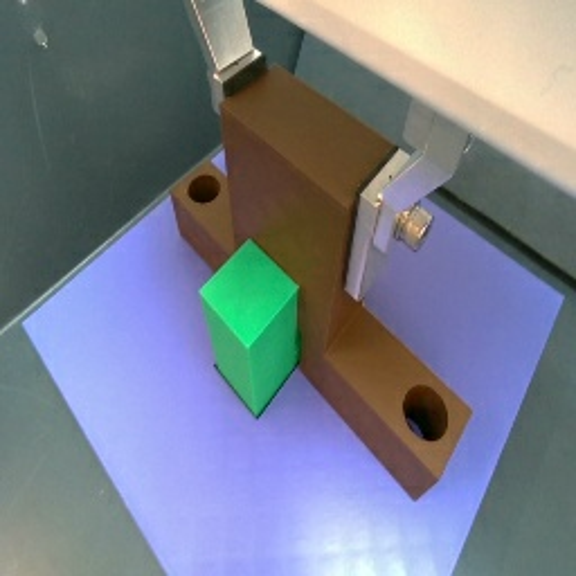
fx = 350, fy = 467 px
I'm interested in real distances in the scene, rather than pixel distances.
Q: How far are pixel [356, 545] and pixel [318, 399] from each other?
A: Around 53 mm.
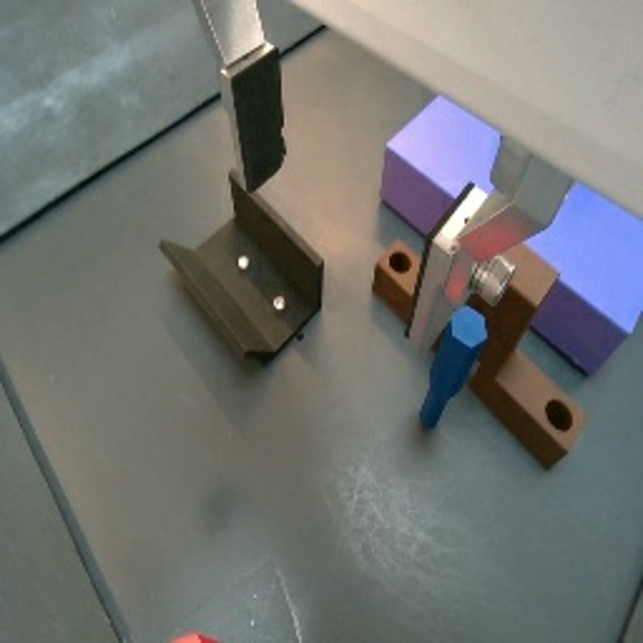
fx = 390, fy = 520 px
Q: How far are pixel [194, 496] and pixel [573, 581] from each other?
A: Around 267 mm.
